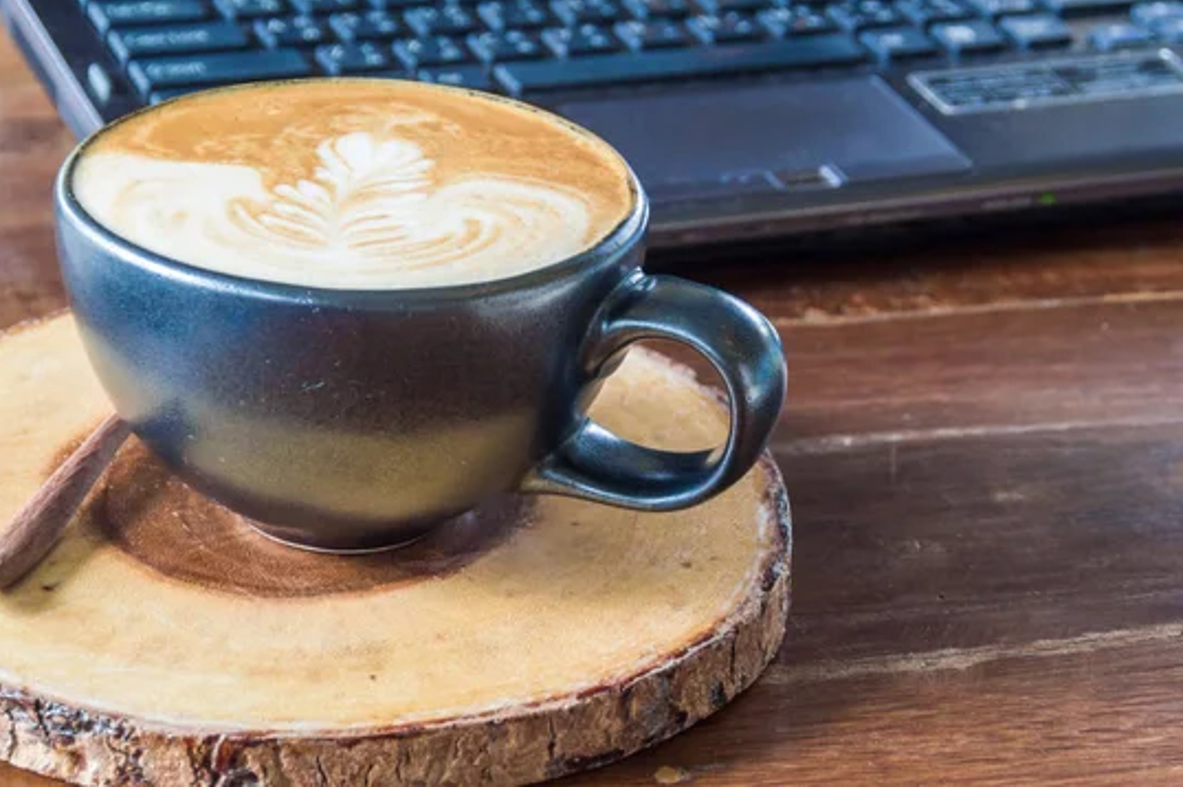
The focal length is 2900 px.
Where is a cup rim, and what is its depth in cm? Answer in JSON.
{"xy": [350, 293], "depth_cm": 51.7}
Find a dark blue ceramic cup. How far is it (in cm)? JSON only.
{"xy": [405, 385], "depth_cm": 52.3}
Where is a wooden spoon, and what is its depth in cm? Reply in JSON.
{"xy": [47, 513], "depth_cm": 55.4}
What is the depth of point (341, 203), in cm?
55.3
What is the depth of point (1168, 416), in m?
0.639
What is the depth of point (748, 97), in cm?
72.9
